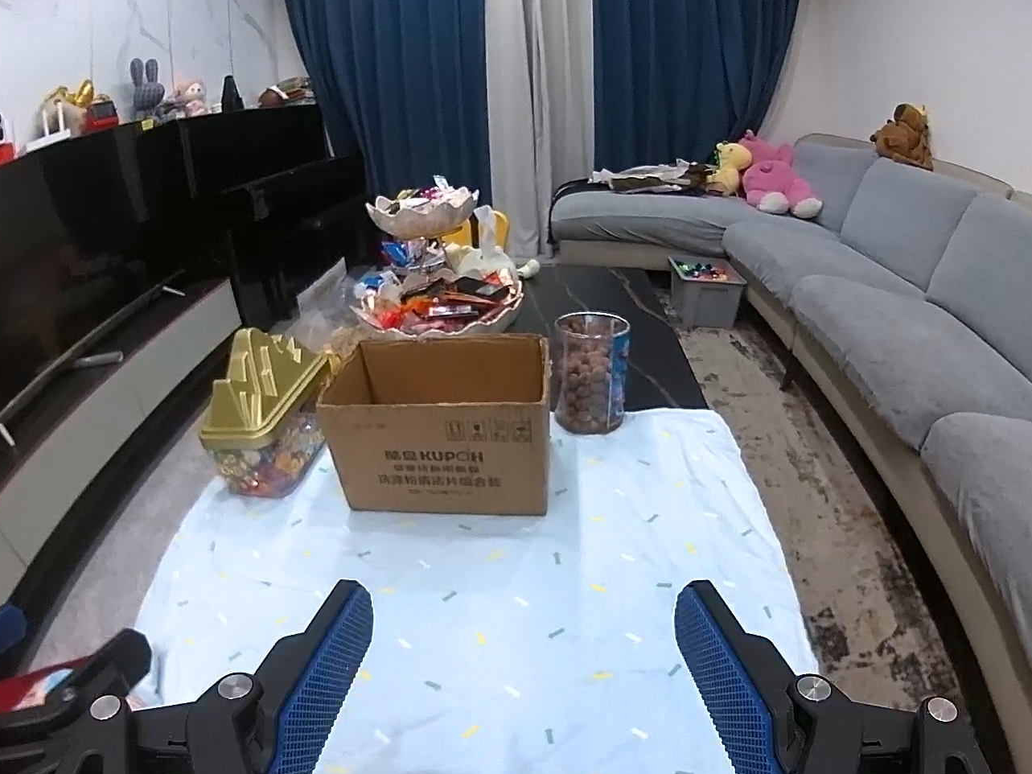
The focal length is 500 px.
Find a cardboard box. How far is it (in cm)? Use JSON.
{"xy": [433, 423], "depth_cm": 46.8}
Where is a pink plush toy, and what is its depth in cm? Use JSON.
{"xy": [773, 187], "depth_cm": 193.0}
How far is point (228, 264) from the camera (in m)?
1.619
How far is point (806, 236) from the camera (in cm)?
161.1
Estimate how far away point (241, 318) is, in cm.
172.3
